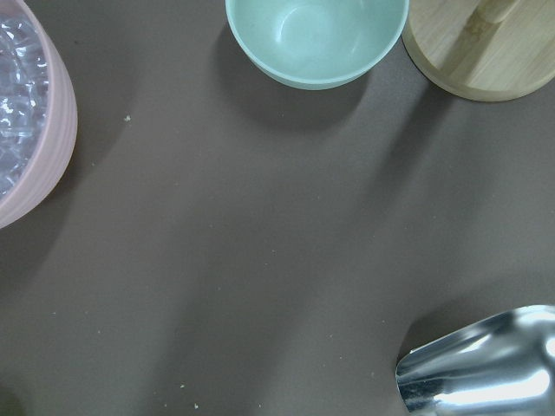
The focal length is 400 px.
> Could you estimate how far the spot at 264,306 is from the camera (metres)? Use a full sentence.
From the viewpoint of this photo, the spot at 264,306 is 0.33 metres away.
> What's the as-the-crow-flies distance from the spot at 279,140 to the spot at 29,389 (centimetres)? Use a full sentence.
The spot at 29,389 lies at a distance from the spot at 279,140 of about 29 centimetres.
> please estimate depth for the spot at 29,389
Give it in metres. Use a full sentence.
In camera coordinates, the spot at 29,389 has a depth of 0.33 metres.
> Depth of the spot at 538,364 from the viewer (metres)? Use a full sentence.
The depth of the spot at 538,364 is 0.30 metres.
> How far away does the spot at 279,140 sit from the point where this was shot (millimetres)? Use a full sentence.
From the viewpoint of this photo, the spot at 279,140 is 342 millimetres away.
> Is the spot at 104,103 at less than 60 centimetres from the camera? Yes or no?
yes
